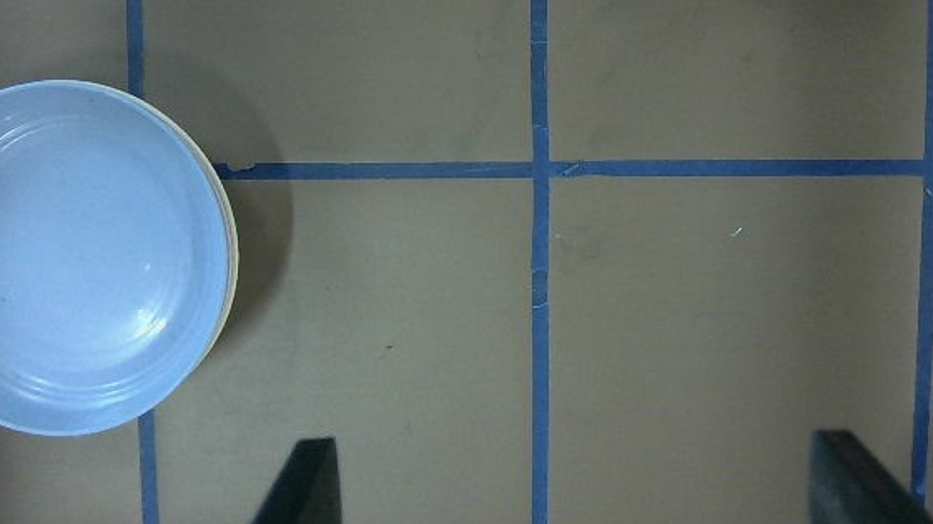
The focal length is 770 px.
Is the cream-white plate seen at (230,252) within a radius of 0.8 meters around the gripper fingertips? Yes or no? yes
